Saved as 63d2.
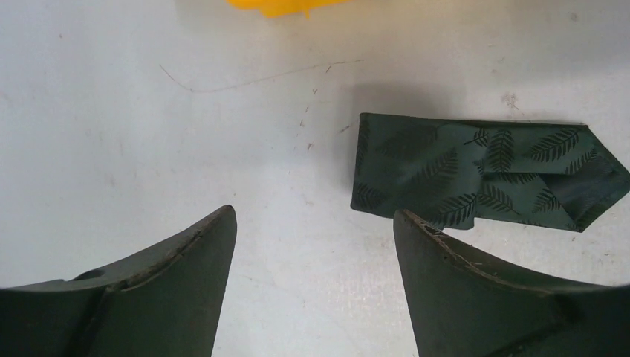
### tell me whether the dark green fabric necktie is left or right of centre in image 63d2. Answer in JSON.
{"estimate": "right"}

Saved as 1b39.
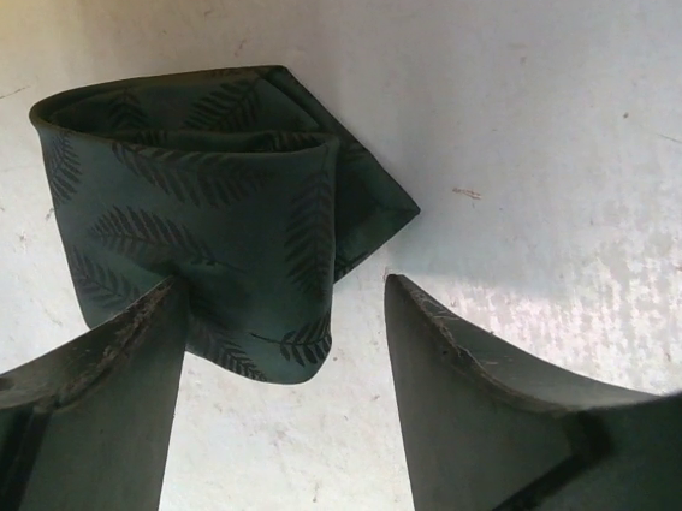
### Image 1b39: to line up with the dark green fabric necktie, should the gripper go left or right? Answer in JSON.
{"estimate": "left"}

